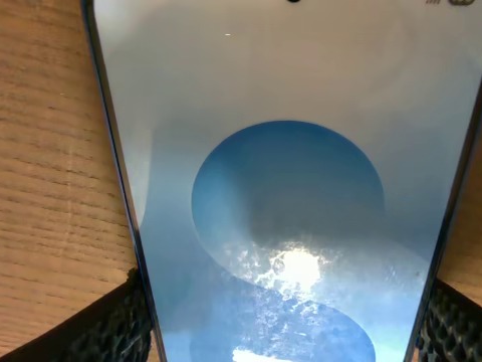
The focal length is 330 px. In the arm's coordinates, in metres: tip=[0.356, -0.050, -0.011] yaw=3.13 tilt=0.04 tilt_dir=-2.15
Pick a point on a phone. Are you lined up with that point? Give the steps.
Phone: pixel (295, 106)
Spot straight below the gripper: (284, 296)
Error right in the image ≈ 0.001 m
Error up in the image ≈ 0.057 m
Image right, in the arm's axes = (cos(yaw), sin(yaw)) = (cos(3.13), sin(3.13)) = (-1.000, 0.012)
Image up, in the arm's axes = (-sin(yaw), cos(yaw)) = (-0.012, -1.000)
Move = error right · image right + error up · image up = 0.001 · (-1.000, 0.012) + 0.057 · (-0.012, -1.000) = (-0.002, -0.057) m
Goal = tip + move = (0.356, -0.050) + (-0.002, -0.057) = (0.354, -0.107) m
Distance to move = √((-0.002)² + (-0.057)²) = 0.057 m
Lined up (within 0.02 m)? 0.057 ≥ 0.02, so no
